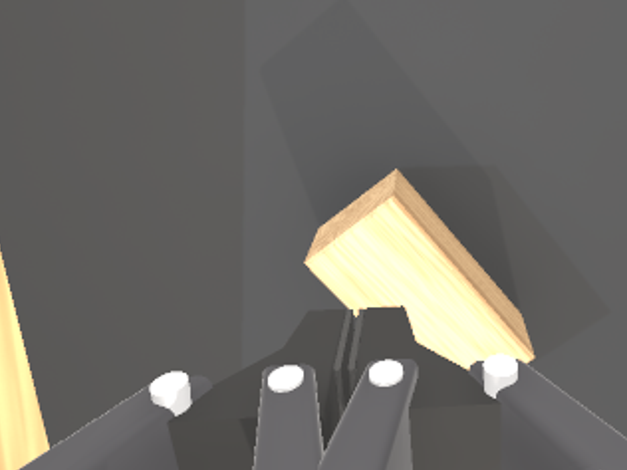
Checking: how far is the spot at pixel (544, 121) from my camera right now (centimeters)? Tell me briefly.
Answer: 14.9 cm from the camera.
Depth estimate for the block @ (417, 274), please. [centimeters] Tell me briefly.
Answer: Close to 15.0 cm.
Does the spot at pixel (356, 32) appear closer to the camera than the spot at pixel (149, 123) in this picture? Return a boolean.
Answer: true
